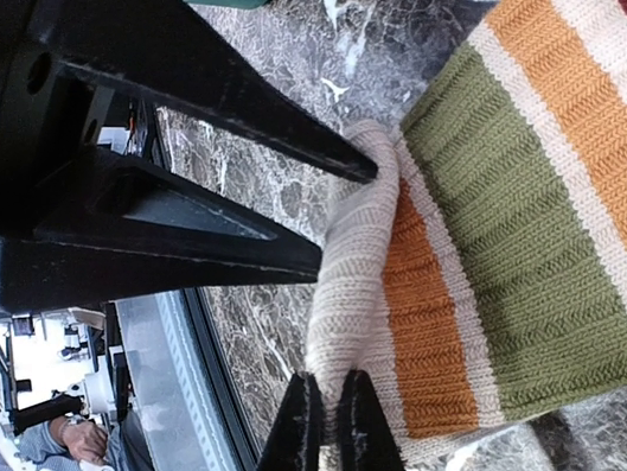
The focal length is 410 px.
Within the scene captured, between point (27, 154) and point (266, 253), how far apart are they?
56mm

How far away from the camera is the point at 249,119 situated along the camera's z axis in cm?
7.0

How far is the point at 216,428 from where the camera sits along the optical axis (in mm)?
275

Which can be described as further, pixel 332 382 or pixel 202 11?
pixel 202 11

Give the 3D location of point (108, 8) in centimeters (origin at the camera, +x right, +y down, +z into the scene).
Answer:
(-3.0, -3.3, 4.8)

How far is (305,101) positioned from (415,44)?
61 millimetres

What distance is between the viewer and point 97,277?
0.07m

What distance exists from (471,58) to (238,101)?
0.187ft

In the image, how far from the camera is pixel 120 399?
817 mm

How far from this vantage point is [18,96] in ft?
0.17

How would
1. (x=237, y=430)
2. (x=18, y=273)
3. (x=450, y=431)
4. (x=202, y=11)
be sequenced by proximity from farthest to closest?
(x=202, y=11) > (x=237, y=430) > (x=450, y=431) > (x=18, y=273)

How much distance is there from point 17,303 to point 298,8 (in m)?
0.16

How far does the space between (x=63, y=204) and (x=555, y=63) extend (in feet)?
0.34

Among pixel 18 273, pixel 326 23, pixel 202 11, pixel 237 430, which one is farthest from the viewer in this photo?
pixel 202 11

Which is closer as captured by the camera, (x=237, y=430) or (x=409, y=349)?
(x=409, y=349)

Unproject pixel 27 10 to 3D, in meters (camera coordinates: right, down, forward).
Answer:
(-0.040, -0.032, 0.042)

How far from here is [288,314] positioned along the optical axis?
0.18 metres

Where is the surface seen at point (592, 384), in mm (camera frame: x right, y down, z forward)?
(55, 29, 63)

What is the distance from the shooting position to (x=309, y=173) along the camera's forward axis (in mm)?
161

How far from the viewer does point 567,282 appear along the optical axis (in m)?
0.07

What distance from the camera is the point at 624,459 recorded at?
0.06 m

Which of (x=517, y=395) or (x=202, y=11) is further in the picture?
(x=202, y=11)
